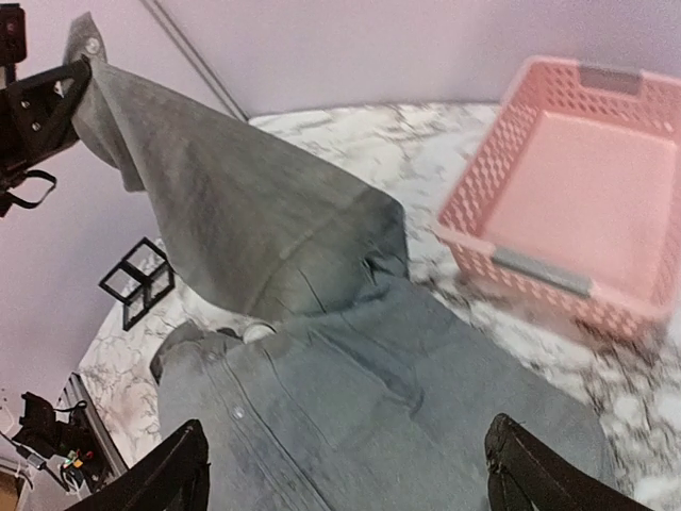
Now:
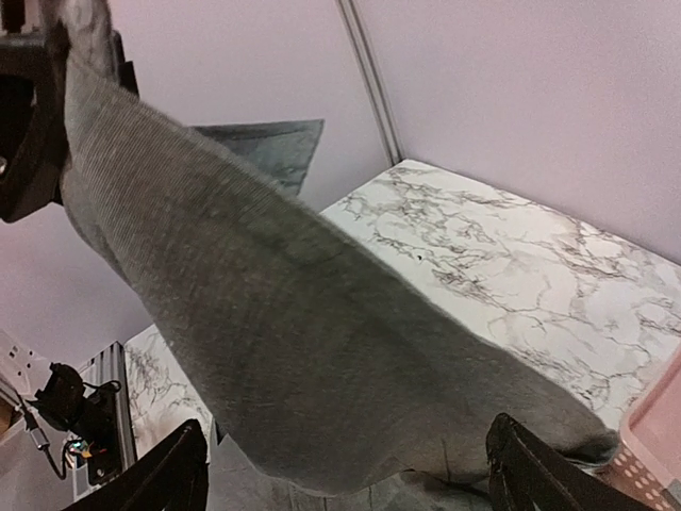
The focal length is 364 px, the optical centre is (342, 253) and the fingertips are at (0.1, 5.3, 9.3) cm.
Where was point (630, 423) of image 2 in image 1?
[443, 222]
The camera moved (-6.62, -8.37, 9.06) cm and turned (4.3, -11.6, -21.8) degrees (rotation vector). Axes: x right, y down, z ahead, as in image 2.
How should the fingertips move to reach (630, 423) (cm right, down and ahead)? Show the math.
Same point in image 1: (443, 222)
Lens distortion: too large to triangulate
Depth by eye ≈ 18.5 cm
Right of the camera ≈ 20.9 cm
Down from the camera ≈ 12.3 cm
From the fingertips = (right, down, depth) − fingertips = (20.9, 12.3, 18.5) − (0.1, 5.3, 9.3) = (20.8, 7.0, 9.2) cm
Is that point where the fingertips would close? no
